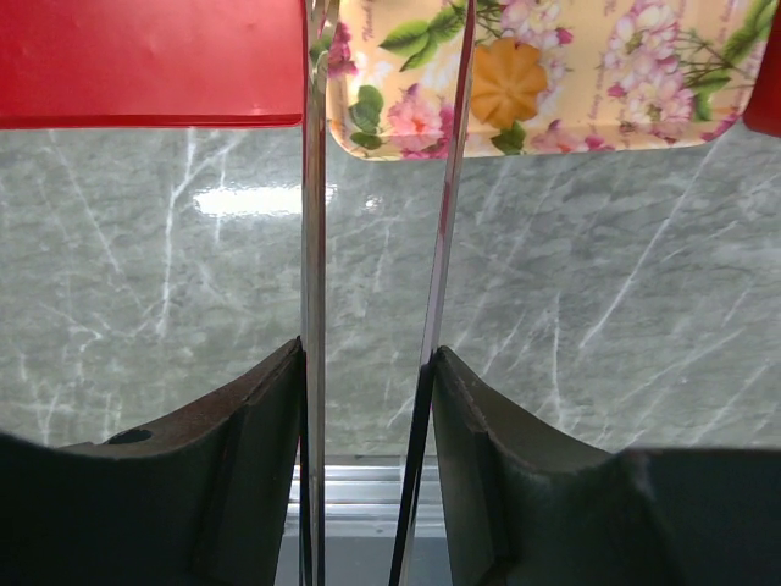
The depth at the red lid @ [82, 61] is 25cm.
The left/right displacement of the red lid @ [82, 61] relative to the tool tip is 16cm to the left.
